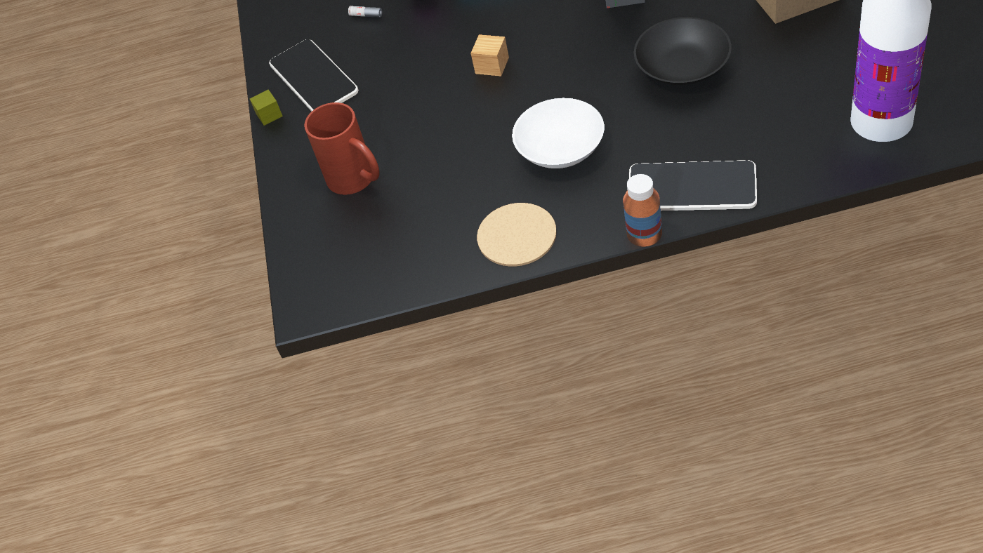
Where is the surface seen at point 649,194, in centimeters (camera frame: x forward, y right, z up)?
(141.9, 18.5, 9.6)

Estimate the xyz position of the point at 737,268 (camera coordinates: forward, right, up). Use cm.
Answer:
(227.6, 46.1, 1.5)

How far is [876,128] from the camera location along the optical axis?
59.24 inches

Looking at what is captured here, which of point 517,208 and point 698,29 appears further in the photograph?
point 698,29

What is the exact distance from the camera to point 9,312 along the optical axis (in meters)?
2.500

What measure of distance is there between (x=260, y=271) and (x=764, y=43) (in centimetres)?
120.1

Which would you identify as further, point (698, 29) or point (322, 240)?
point (698, 29)

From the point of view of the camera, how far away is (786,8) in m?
1.665

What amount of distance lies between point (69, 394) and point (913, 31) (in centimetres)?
168.9

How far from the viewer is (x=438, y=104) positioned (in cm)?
168.9

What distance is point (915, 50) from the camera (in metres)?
1.407

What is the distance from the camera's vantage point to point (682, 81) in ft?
5.364

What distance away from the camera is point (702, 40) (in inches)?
65.69

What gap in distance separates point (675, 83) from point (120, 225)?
145.0cm

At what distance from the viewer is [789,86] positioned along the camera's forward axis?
1.603m

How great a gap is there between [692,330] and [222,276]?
95.3cm

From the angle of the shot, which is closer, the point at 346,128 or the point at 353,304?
the point at 353,304
